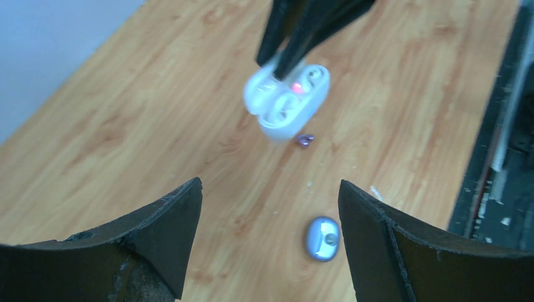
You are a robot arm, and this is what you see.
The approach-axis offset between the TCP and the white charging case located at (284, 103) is 2.3 in.
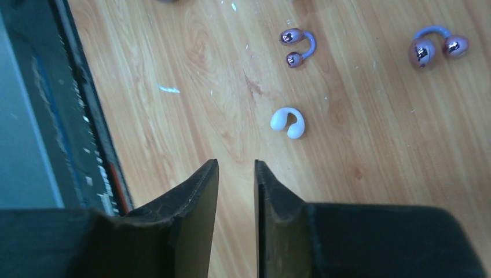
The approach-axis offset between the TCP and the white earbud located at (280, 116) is 2.4 in.
